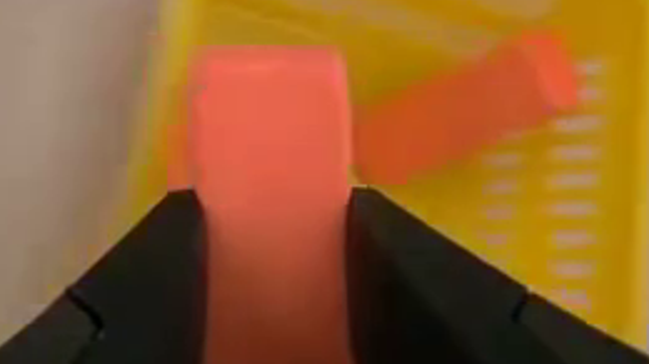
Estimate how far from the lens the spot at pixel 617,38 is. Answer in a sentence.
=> Its depth is about 203 mm.
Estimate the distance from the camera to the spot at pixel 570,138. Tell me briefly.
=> 212 mm or so.
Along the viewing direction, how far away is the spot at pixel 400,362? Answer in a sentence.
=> The depth is 86 mm.
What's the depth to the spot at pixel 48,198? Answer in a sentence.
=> The depth is 194 mm.
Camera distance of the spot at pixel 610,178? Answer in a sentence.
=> It's 205 mm away.
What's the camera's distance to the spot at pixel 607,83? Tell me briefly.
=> 205 mm from the camera.
